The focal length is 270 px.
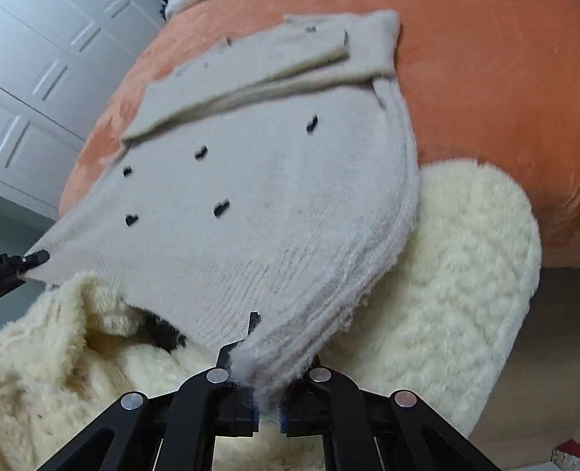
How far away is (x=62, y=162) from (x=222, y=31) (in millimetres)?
1180

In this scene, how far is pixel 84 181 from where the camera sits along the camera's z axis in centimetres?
55.6

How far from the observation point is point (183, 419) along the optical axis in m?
0.058

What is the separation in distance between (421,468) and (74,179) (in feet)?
2.958

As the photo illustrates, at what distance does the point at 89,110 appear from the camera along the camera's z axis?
45.78 inches

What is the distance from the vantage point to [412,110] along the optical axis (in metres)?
0.256

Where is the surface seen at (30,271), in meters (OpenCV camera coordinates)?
(-0.371, 0.044, 0.262)

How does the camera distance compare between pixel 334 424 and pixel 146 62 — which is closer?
pixel 334 424

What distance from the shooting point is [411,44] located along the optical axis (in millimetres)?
287

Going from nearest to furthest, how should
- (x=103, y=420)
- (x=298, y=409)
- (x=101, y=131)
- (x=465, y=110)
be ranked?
(x=103, y=420) → (x=298, y=409) → (x=465, y=110) → (x=101, y=131)

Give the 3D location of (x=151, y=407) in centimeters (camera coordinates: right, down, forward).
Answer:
(-4.2, 5.2, 6.5)

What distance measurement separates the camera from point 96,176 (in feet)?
1.720

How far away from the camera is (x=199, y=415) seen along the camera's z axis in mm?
60

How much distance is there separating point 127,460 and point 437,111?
1.119 feet

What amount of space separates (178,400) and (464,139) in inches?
11.71

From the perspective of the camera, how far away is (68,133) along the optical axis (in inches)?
42.43

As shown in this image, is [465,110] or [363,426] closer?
[363,426]

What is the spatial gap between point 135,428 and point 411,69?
0.391 meters

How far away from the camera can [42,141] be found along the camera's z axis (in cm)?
93.5

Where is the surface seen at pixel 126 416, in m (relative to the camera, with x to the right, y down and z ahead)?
(-0.046, 0.051, 0.056)

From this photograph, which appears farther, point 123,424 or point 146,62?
point 146,62

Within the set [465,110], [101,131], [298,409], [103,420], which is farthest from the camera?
[101,131]

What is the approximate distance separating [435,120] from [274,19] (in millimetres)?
431
